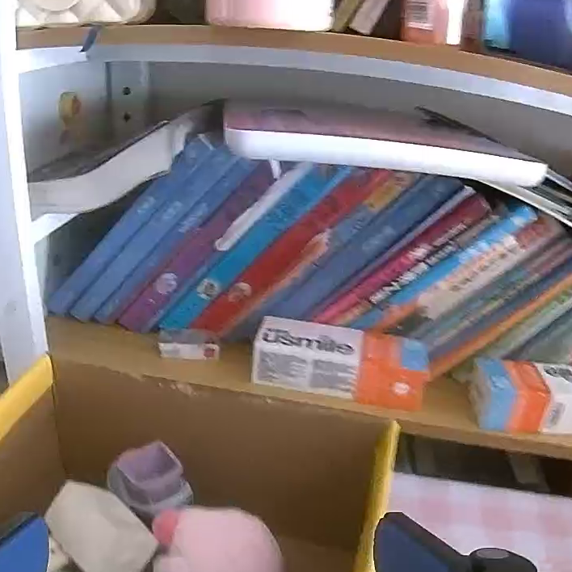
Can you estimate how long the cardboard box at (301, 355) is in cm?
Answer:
14.6 centimetres.
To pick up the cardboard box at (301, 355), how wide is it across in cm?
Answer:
6.1 centimetres.
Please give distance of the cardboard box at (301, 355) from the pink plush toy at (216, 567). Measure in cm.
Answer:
22.6 centimetres.
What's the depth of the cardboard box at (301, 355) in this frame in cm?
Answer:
49.0 centimetres.
